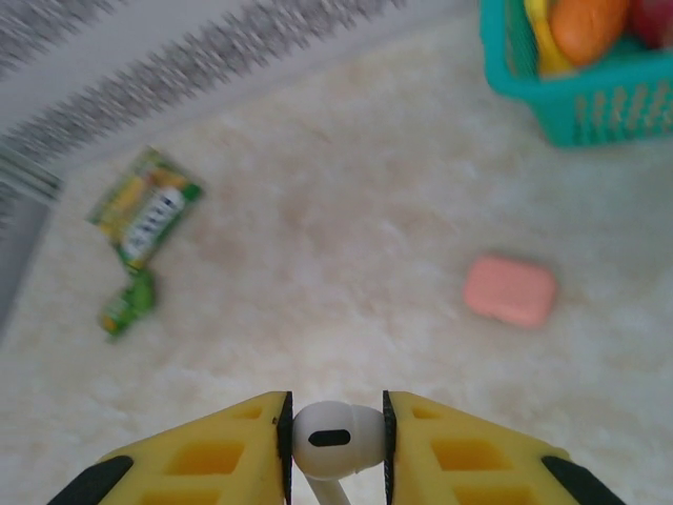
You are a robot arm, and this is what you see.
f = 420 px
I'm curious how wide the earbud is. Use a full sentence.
A grasp on the earbud requires a jaw opening of about 1.9 cm.
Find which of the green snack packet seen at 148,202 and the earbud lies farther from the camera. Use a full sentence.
Of the pair the green snack packet seen at 148,202 and the earbud, the one farther out is the green snack packet.
